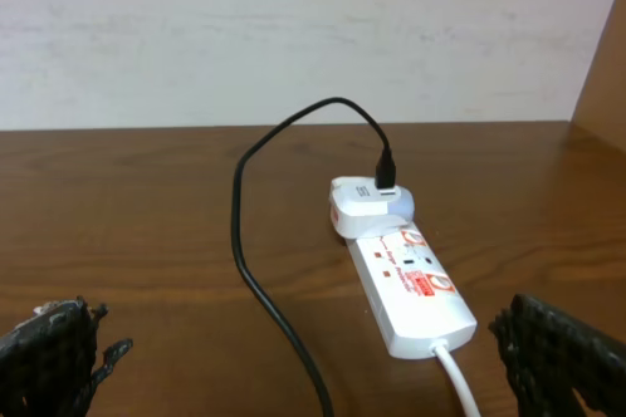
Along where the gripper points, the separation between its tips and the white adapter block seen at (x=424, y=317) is 139 millimeters.
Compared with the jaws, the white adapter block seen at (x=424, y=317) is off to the right.
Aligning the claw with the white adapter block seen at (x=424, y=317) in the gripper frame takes 88 millimeters to the right and 118 millimeters down.
